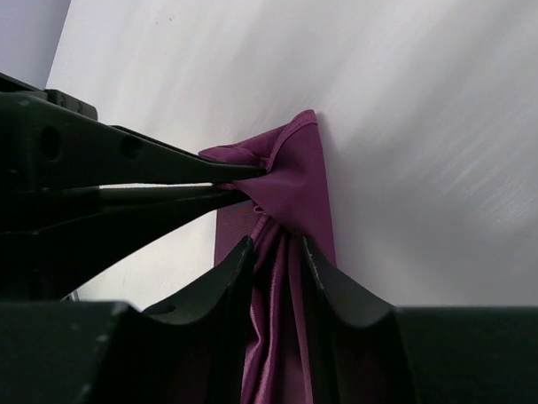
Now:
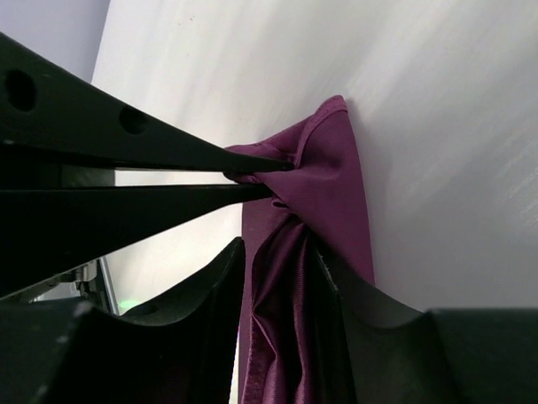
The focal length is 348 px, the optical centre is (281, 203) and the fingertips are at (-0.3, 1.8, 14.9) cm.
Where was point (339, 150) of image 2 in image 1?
[308, 158]
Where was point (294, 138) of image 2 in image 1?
[268, 144]
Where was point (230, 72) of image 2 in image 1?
[207, 74]
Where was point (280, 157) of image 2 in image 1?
[254, 161]
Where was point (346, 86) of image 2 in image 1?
[316, 100]
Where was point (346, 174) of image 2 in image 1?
[313, 180]
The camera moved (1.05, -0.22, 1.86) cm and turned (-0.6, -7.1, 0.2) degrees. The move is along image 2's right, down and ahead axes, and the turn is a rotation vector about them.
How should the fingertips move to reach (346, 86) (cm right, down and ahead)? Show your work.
Match in image 1: (316, 100)
Lens distortion: small
Without the rotation = (316, 100) rotated by (0.6, 7.1, -0.2) degrees = (360, 94)
Parallax in x = 360 - 346 = 14 px
Pixels from centre = 360 - 281 = 79 px
Depth = (focal length * move right - pixels from centre * move ahead) / parallax = (348 * 1.05 - 79 * 1.86) / 14 = (365.4 - 146.94) / 14 = 218.46 / 14 = 15.6 cm
Right of the camera = (x - centre x) * depth / focal length = (346 - 281) * 15.6 / 348 = 2.9 cm
Down from the camera = (y - centre y) * depth / focal length = (86 - 203) * 15.6 / 348 = -5.2 cm
Offset = (right, down, depth) - fingertips = (2.9, -5.2, 15.6) - (-0.3, 1.8, 14.9) = (3.2, -7.0, 0.7) cm
Between the fingers? no
